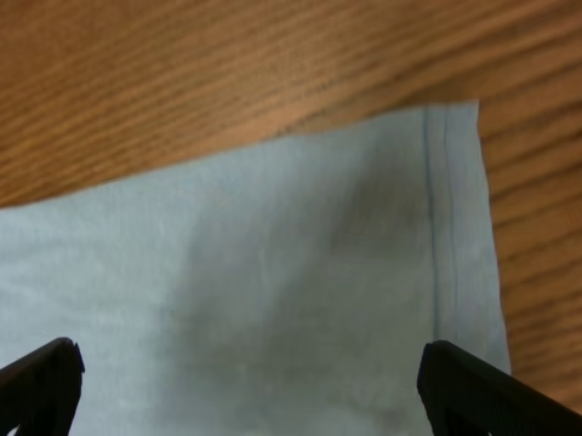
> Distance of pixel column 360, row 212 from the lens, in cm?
14.5 cm
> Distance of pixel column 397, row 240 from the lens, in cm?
14.5 cm
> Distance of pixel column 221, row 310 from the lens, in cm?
15.3 cm
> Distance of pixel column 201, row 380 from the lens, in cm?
15.7 cm
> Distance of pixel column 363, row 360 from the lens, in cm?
15.1 cm
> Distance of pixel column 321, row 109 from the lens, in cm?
14.2 cm
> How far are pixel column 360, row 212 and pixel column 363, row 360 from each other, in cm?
5.6 cm
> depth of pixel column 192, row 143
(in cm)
14.7 cm
